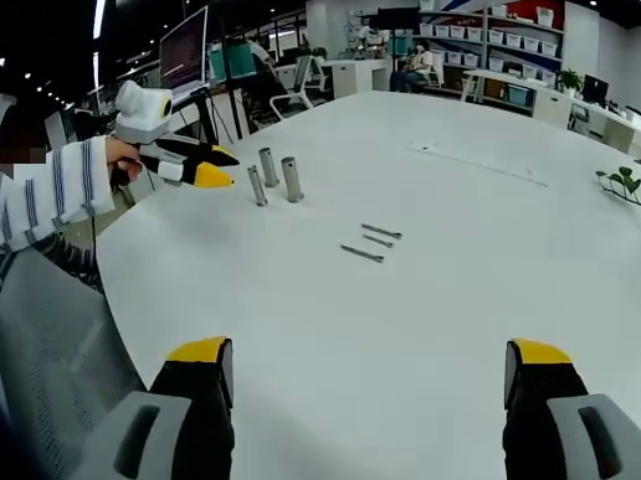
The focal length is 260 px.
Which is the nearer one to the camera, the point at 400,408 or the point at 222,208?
the point at 400,408

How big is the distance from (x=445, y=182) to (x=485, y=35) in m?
4.993

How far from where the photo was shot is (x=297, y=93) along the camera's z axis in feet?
6.659

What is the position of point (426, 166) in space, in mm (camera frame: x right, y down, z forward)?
(183, -128, 420)

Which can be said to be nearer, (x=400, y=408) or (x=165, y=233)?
(x=400, y=408)

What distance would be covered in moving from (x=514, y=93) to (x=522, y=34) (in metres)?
1.232

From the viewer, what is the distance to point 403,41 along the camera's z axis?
2.884 meters

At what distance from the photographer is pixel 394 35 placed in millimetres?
2749

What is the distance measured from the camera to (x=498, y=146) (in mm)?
467

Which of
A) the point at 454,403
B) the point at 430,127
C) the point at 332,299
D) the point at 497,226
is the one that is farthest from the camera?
the point at 430,127

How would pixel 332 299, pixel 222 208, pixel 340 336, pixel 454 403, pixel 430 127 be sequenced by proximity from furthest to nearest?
pixel 430 127, pixel 222 208, pixel 332 299, pixel 340 336, pixel 454 403

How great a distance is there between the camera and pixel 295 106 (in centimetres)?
214.6

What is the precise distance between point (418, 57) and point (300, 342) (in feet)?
14.660

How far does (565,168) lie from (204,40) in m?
0.946

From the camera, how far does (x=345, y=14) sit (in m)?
4.170

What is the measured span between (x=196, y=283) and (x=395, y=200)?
0.282 meters

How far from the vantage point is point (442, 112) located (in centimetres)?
68.8

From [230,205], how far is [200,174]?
12.1 cm

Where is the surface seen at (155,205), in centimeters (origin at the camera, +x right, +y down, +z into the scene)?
(-34.3, -6.6, 46.6)

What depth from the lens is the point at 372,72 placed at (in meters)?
3.192

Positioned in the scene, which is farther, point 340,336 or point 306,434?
point 340,336

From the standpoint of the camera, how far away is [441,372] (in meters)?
0.172

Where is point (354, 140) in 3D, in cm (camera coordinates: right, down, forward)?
(7.2, -21.9, 54.9)
